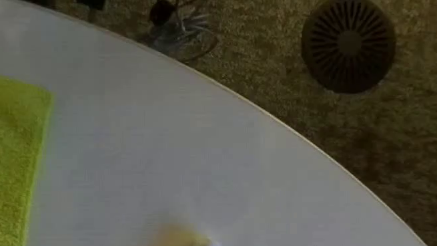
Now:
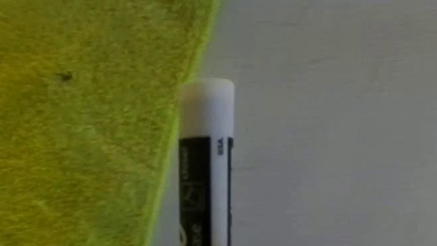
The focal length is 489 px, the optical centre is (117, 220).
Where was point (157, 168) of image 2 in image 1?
[19, 236]
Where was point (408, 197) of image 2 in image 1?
[173, 237]
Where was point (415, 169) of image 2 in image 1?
[175, 220]
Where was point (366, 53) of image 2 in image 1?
[140, 152]
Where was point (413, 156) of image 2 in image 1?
[173, 213]
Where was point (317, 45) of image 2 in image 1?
[110, 149]
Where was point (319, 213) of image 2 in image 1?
out of view
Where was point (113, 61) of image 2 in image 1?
out of view
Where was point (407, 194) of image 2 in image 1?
[172, 236]
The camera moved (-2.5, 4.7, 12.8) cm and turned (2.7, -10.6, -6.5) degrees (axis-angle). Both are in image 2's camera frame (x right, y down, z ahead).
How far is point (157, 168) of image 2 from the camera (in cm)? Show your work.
Same point in image 1: (19, 236)
Lens distortion: small
Without the rotation = (19, 236) rotated by (-2.7, 10.6, 6.5) degrees = (108, 253)
Disparity in y = 253 - 168 = 85 px
Pixels from centre = 253 - 220 = 33 px
Depth = (focal length × move down - pixels from centre × move ahead) / disparity = (489 × 4.7 - 33 × 12.8) / 85 = (2298.3 - 422.4) / 85 = 1875.9 / 85 = 22.1 cm
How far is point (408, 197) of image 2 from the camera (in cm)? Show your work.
Same point in image 1: (173, 237)
Lens distortion: small
Without the rotation = (173, 237) rotated by (-2.7, 10.6, 6.5) degrees = (264, 273)
Disparity in x = 264 - 408 = -144 px
Pixels from centre = 264 - 117 = 147 px
Depth = (focal length × move right - pixels from centre × move ahead) / disparity = (489 × (-2.5) - 147 × 12.8) / (-144) = (-1222.5 - 1881.6) / (-144) = -3104.1 / (-144) = 21.6 cm
